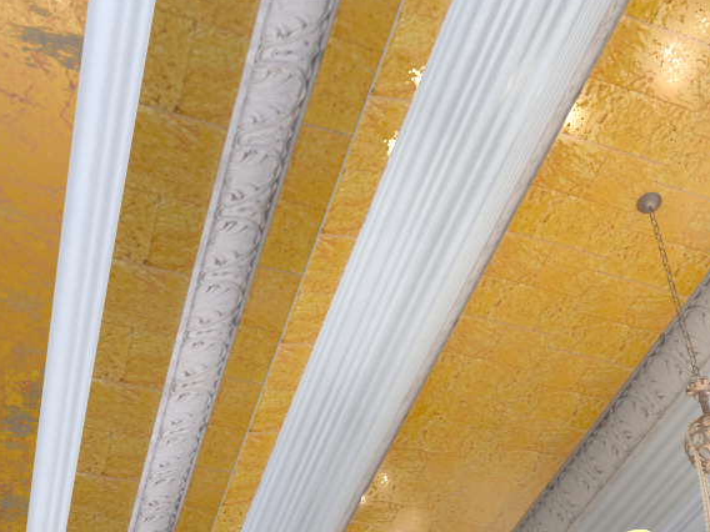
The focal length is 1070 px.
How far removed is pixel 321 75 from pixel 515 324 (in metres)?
2.21

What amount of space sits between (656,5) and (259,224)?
164 centimetres

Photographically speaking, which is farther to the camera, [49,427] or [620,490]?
[620,490]

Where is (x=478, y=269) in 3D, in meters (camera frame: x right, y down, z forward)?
(0.47, 0.01, 4.33)

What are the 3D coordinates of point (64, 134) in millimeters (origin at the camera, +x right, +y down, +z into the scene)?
(-480, -201, 1986)

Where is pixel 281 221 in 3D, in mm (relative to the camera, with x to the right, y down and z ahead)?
(-186, -103, 2955)

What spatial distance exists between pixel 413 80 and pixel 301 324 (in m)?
0.85

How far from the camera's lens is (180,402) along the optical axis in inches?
129

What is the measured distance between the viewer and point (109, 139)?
2076 mm

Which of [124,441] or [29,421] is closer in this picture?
[29,421]

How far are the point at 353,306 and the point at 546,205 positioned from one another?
91cm

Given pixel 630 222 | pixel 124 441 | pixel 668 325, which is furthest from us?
pixel 668 325

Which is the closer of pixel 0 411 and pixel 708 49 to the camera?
pixel 0 411

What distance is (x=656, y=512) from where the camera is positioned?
16.1 ft

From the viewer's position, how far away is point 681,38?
3.88m

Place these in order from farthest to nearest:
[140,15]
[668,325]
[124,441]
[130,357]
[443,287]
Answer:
[668,325]
[443,287]
[124,441]
[130,357]
[140,15]

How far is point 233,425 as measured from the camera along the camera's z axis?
346 cm

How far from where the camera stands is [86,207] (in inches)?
83.4

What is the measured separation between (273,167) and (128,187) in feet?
1.14

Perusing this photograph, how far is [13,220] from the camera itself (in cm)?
209

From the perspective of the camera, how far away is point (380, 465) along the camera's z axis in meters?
5.26

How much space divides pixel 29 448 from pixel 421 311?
69.3 inches

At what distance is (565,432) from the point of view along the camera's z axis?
516 cm
